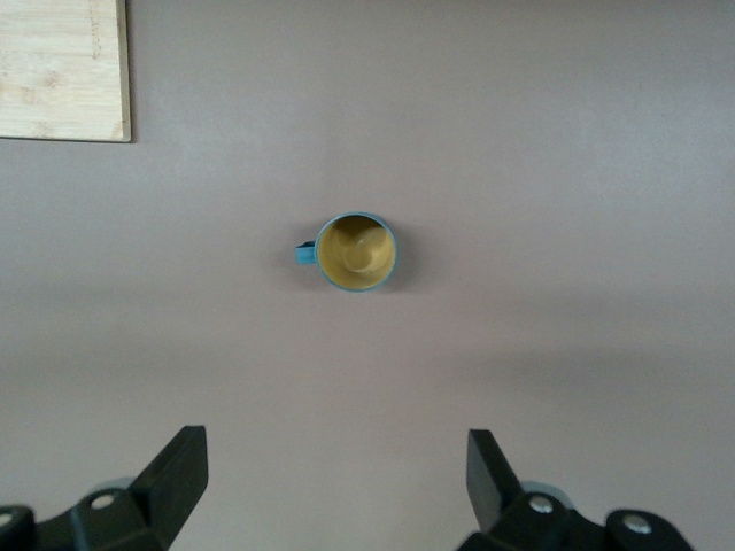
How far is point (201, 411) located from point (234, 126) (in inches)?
14.48

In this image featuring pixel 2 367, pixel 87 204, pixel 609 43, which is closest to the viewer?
pixel 609 43

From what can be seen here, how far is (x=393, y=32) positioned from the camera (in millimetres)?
499

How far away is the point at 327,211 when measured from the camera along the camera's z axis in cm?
53.6

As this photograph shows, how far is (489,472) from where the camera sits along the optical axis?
0.391 ft

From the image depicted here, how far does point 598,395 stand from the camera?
0.563 m

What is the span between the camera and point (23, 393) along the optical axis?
0.593 metres

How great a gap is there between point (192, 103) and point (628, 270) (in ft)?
1.833

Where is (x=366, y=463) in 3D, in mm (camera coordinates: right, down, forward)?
(-5, 248, 591)

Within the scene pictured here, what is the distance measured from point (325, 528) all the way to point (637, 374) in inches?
18.18

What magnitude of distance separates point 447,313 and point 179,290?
1.108ft

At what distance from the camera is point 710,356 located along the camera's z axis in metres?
0.549

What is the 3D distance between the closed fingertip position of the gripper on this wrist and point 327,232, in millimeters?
368

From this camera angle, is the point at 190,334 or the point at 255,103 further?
the point at 190,334

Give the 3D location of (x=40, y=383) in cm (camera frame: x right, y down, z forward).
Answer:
(-44.2, 14.3, 58.9)

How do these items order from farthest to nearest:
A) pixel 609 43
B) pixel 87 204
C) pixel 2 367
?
pixel 2 367
pixel 87 204
pixel 609 43

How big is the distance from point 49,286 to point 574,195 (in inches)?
26.11

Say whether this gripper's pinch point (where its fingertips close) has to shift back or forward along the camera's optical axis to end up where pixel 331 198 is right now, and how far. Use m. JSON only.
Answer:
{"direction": "forward", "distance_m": 0.370}

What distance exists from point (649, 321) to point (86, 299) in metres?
0.710

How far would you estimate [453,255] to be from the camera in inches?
21.25

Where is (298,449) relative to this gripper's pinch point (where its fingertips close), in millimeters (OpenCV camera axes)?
(-86, 170, 428)

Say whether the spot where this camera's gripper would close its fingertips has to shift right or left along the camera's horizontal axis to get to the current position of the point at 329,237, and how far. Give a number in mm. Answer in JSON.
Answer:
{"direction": "left", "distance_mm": 37}

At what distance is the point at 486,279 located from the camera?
1.782ft

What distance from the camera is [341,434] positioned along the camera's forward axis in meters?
0.586

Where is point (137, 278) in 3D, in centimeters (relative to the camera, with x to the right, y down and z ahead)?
(-29.5, 0.1, 56.0)

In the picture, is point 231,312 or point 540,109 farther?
point 231,312

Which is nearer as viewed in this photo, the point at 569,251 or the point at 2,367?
the point at 569,251
